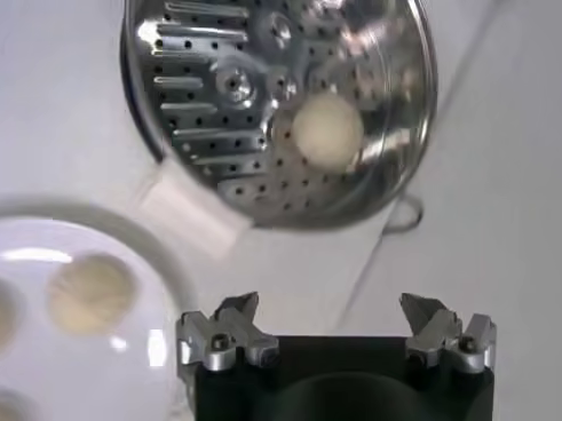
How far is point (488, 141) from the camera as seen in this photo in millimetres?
728

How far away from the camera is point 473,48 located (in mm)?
721

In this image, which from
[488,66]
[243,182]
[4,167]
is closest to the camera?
[243,182]

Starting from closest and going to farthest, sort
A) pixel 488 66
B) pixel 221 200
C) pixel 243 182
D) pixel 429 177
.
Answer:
1. pixel 221 200
2. pixel 243 182
3. pixel 429 177
4. pixel 488 66

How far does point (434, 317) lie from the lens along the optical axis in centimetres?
17.8

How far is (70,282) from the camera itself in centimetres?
42.5

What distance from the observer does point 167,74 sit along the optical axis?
34.9 cm

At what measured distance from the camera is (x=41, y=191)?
43.4 cm

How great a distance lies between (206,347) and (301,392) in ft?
0.138

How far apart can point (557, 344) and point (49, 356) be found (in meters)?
0.969

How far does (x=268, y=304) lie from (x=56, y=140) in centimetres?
32.8

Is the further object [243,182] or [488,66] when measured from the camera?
[488,66]

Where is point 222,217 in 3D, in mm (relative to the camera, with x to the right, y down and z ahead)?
(-48, 6, 321)

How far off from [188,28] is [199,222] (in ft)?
0.603

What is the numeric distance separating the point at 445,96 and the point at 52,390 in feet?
2.432

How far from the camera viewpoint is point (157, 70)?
1.135ft

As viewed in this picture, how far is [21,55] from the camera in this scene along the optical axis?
1.413 ft

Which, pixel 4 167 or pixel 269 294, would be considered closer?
pixel 4 167

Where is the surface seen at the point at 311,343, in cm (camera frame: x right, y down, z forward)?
(1.4, 5.8, 16.3)

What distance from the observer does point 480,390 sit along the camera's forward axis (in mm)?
131

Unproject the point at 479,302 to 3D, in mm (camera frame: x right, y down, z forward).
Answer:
(388, 181, 709)

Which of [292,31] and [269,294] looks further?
[269,294]

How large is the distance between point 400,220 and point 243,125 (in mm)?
366
